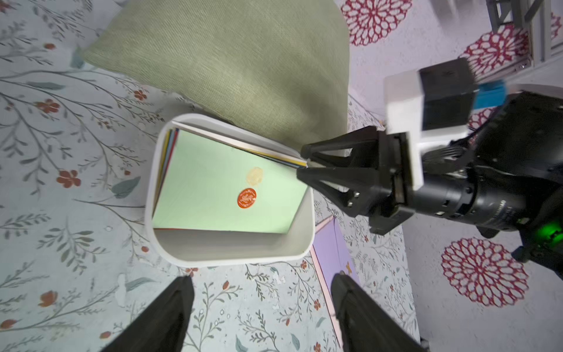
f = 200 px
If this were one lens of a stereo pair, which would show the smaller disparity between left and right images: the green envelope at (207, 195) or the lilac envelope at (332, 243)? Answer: The lilac envelope.
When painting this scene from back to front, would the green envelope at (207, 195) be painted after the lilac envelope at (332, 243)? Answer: Yes.
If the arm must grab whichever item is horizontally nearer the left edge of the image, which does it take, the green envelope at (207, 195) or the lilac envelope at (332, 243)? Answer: The green envelope.
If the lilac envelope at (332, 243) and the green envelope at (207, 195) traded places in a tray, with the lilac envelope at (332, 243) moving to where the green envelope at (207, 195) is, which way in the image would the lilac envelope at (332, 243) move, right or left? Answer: Left.
